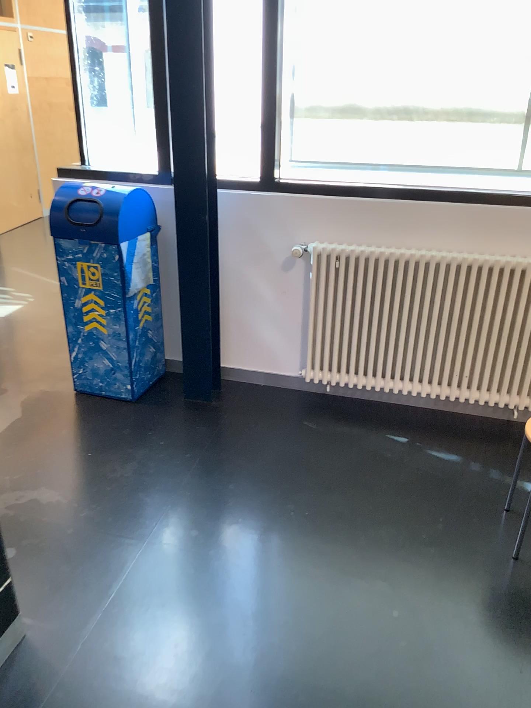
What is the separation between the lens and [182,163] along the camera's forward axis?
2.62 meters

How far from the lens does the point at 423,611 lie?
190 cm

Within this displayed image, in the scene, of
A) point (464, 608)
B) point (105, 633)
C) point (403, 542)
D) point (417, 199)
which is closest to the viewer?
point (105, 633)

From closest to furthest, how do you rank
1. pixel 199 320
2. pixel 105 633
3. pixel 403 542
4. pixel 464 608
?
pixel 105 633, pixel 464 608, pixel 403 542, pixel 199 320

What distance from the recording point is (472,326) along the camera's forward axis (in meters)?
2.80

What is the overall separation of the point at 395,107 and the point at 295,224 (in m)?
0.70

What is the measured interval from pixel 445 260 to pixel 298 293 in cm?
74

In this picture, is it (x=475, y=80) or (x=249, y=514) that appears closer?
(x=249, y=514)

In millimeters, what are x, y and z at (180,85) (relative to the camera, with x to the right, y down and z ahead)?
(-358, -1104, 2494)

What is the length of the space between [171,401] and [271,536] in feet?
3.71

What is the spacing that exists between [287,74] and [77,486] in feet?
6.90

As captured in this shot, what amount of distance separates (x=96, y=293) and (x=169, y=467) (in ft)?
3.06

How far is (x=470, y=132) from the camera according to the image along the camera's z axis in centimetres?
271

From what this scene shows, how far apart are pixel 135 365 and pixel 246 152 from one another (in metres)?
1.24

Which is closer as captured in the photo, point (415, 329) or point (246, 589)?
point (246, 589)

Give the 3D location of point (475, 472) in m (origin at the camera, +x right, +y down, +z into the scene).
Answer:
(0.92, 0.55, 2.58)

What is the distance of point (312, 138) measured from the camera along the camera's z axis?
2.92m

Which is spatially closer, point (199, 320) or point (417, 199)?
point (417, 199)

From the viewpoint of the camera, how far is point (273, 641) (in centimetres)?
179

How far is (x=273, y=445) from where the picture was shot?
276 cm

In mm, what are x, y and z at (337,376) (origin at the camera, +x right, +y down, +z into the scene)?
(385, 158, 3105)

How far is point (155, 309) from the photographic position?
3178mm

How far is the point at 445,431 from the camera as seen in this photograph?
114 inches
